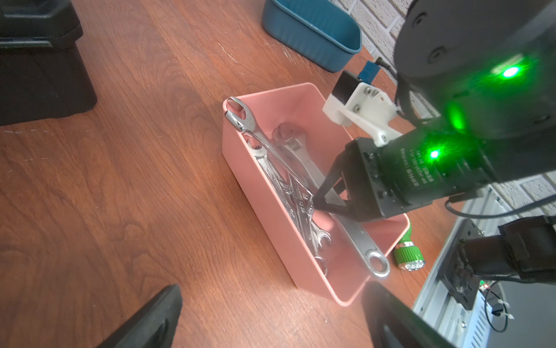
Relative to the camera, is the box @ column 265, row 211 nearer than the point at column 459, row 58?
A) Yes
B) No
B) No
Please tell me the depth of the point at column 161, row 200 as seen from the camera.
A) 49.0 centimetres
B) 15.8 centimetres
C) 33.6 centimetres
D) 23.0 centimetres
D) 23.0 centimetres
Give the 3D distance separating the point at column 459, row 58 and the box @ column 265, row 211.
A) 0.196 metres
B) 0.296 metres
A) 0.196 metres
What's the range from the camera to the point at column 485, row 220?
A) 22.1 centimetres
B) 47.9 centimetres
B) 47.9 centimetres
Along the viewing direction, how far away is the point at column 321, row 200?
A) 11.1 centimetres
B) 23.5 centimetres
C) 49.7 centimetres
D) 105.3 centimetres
B) 23.5 centimetres
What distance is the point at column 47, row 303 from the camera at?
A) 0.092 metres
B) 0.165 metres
B) 0.165 metres
